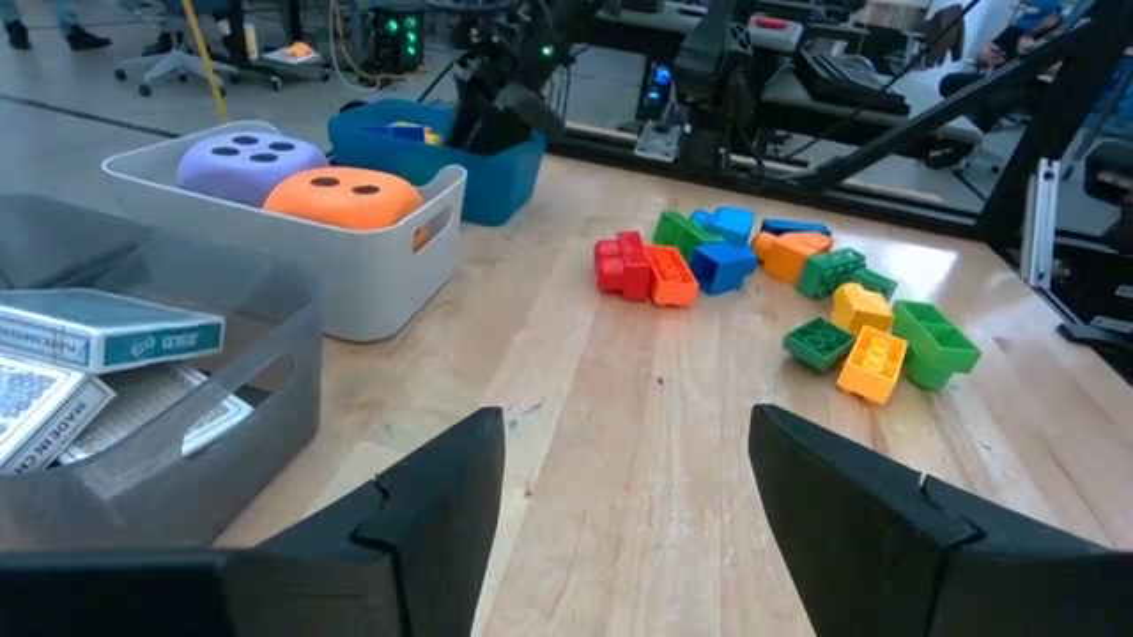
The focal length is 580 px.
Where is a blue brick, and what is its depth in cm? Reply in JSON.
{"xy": [721, 264], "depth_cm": 47.2}
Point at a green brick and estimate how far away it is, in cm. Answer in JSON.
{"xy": [820, 344], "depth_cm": 41.0}
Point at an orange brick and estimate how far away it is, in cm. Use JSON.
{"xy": [871, 370], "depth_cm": 38.4}
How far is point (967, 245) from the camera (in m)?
0.67
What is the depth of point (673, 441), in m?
0.34
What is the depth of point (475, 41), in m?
0.49
